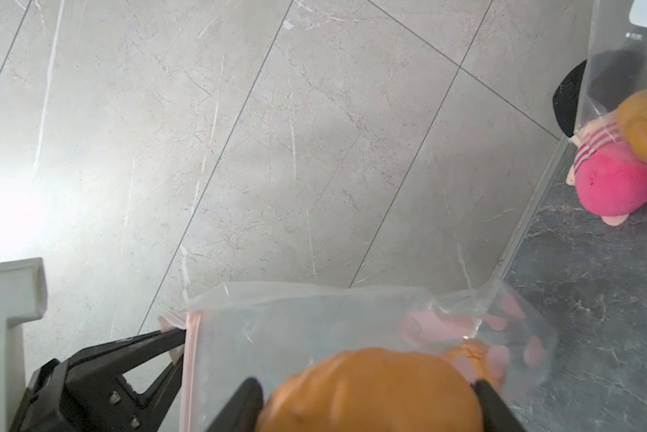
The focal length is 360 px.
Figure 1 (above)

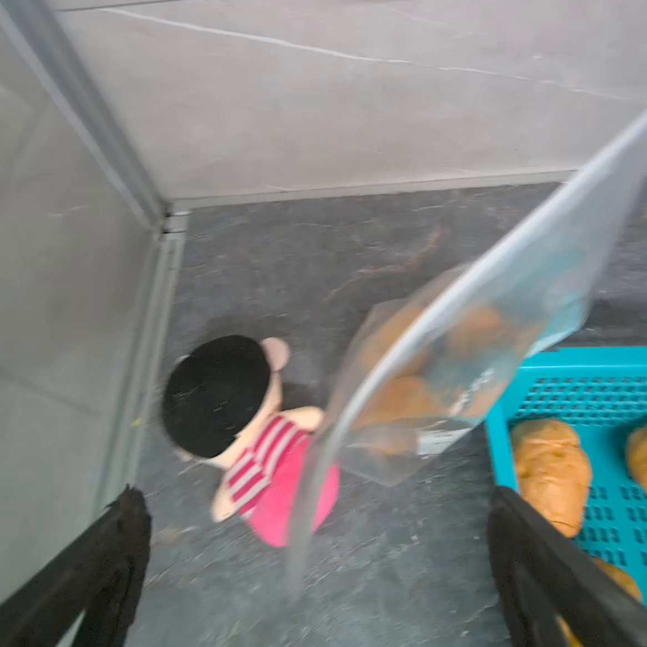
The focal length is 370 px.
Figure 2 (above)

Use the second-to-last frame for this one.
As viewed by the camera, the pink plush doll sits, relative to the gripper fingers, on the right.
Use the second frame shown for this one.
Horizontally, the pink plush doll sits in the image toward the left.
